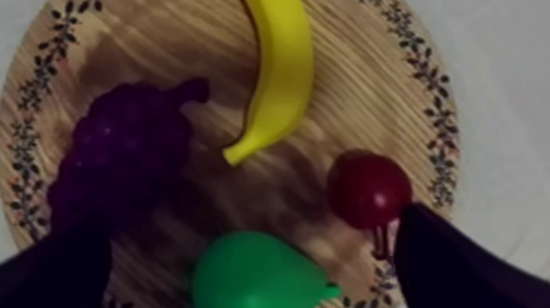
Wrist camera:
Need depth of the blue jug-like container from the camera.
I can't see the blue jug-like container here.

Locate the pear and estimate the distance from the camera (inches).
(257, 283), 9.4 inches

Point to the banana.
(275, 46)

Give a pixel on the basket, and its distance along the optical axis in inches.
No basket in view, so I can't say.

